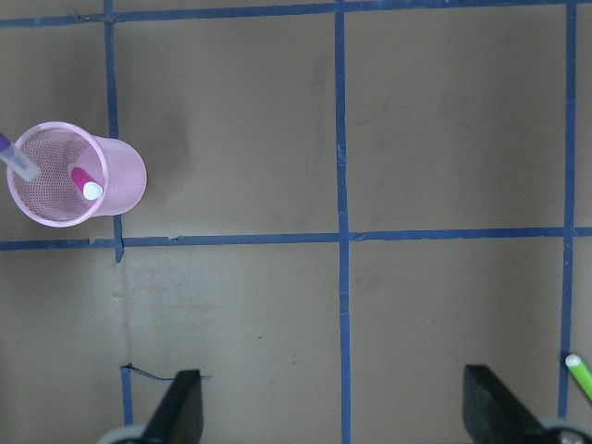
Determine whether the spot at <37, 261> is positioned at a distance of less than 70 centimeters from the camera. yep
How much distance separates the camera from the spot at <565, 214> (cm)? It's about 45 centimeters away.
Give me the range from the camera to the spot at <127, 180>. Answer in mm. About 412 millimeters.
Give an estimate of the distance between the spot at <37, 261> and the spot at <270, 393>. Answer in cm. 30 centimeters or so.
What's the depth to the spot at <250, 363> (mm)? About 479 millimeters.
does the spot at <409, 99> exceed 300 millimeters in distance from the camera yep
